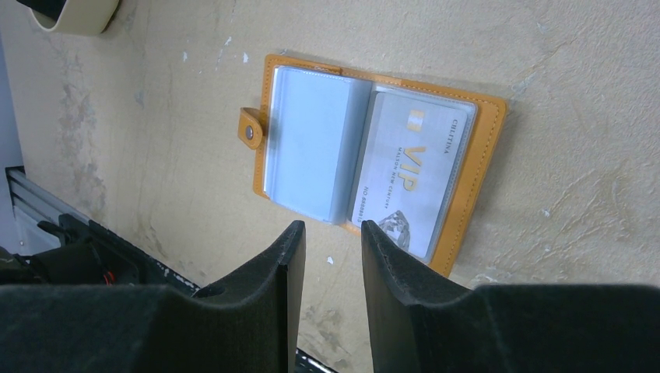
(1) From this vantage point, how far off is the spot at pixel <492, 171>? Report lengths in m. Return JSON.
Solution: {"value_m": 0.181}
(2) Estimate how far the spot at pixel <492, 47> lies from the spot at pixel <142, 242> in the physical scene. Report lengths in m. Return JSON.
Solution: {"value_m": 0.404}
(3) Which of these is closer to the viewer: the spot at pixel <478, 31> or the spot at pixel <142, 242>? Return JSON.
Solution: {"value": "spot at pixel <478, 31>"}
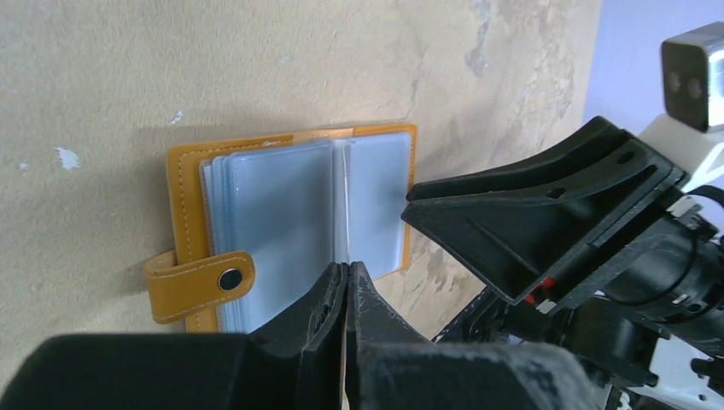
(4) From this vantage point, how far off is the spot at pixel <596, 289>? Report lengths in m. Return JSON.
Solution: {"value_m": 0.186}
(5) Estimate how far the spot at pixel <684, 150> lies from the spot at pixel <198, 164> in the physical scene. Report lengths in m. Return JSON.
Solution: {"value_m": 0.218}
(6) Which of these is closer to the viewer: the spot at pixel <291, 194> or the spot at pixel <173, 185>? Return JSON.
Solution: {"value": "spot at pixel <173, 185>"}
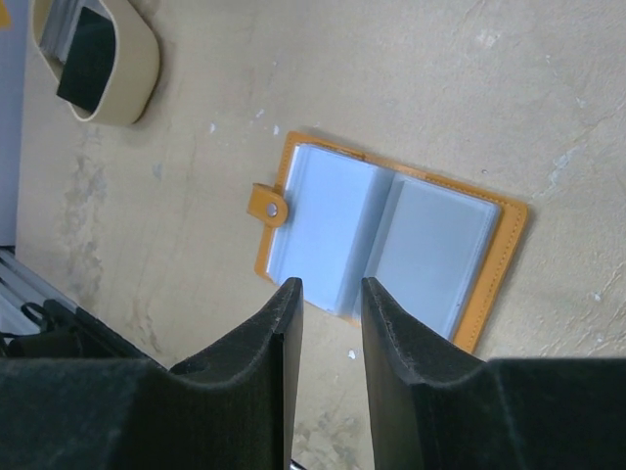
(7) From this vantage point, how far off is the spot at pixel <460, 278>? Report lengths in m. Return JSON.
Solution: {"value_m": 0.216}
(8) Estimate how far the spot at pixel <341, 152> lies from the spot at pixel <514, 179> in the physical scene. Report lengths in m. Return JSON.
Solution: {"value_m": 0.101}
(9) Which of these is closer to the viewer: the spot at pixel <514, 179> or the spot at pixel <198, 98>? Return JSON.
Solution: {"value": "spot at pixel <514, 179>"}
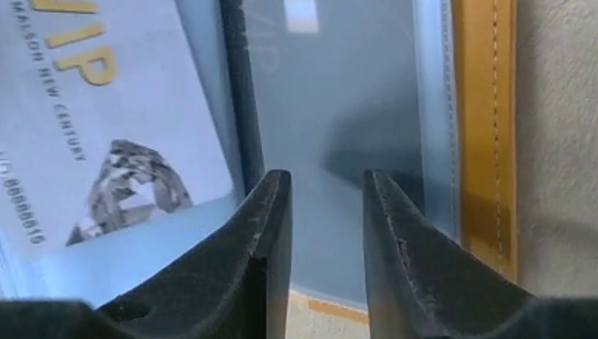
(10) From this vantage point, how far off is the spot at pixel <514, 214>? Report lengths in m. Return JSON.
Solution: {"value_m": 0.143}
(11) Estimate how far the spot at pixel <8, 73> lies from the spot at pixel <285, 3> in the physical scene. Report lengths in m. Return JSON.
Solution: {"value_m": 0.063}
